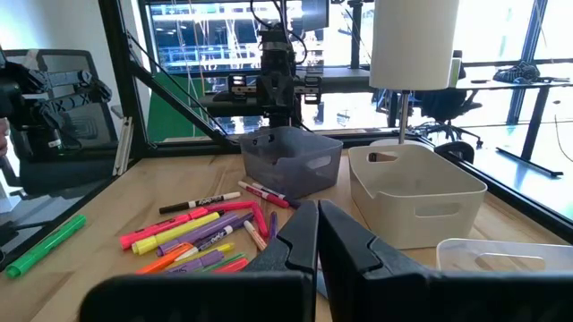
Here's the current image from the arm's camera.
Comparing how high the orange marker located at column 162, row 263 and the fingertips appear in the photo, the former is lower.
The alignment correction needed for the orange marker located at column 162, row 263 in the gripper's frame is 16.7 centimetres to the left and 18.2 centimetres down.
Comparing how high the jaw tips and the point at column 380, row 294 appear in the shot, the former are higher.
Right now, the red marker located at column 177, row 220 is 37.0 centimetres from the gripper tips.
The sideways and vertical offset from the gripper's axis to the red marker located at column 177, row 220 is 17.9 centimetres to the left and 17.6 centimetres down.
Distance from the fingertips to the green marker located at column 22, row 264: 42.3 centimetres.
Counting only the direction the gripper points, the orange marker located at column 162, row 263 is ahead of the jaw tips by 18.6 centimetres.
